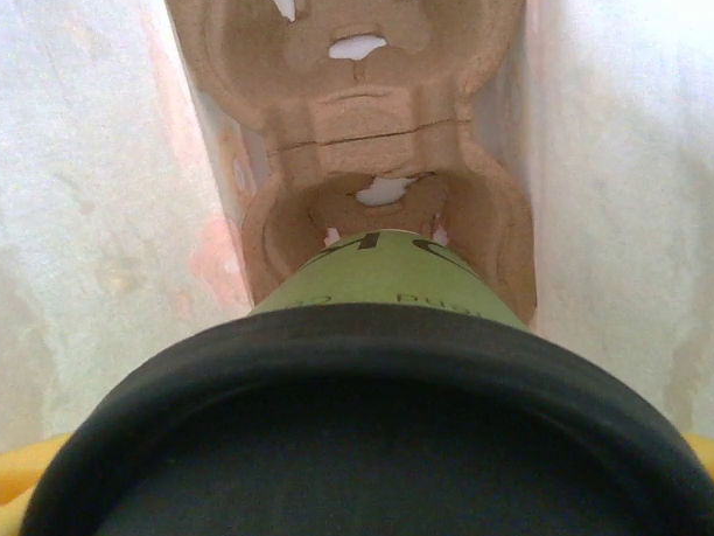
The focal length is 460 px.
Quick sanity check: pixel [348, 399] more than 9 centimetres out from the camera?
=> No.
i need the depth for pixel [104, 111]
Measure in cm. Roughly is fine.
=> 19 centimetres.
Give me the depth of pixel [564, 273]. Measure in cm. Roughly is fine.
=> 21 centimetres.
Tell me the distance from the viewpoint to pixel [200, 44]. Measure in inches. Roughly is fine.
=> 6 inches.
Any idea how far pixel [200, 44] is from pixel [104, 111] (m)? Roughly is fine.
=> 0.07 metres.
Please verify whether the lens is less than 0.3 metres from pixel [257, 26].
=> Yes.
